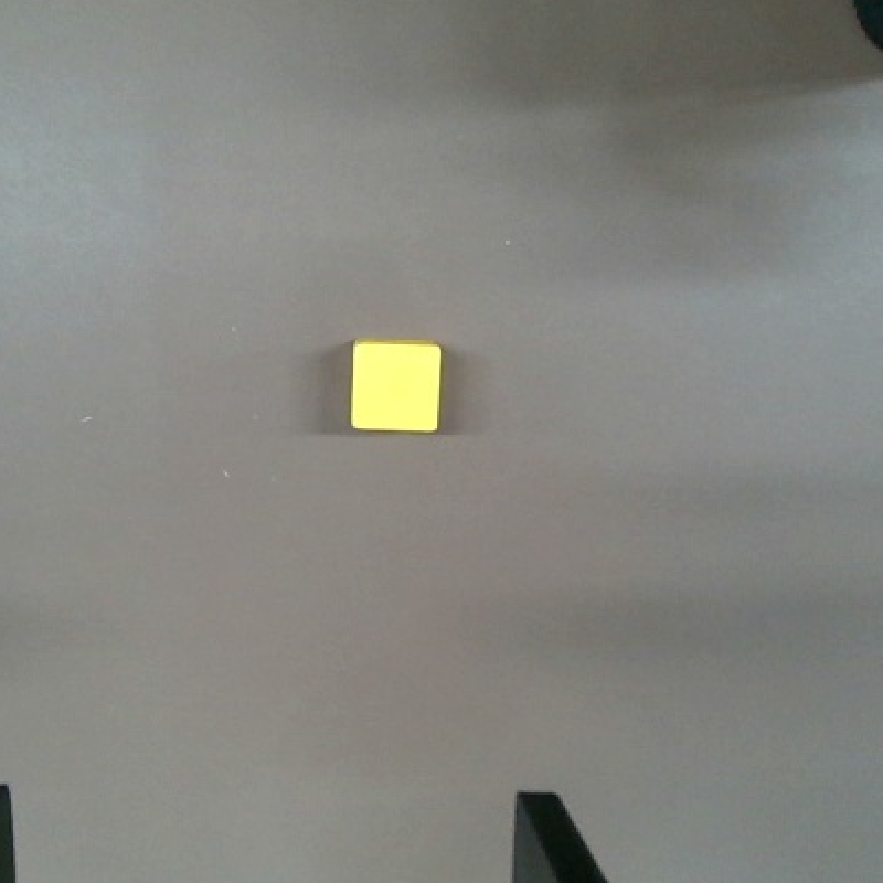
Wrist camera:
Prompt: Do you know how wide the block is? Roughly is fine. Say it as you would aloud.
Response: Five centimetres.

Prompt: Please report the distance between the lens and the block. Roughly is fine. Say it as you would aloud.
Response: Forty-nine centimetres.

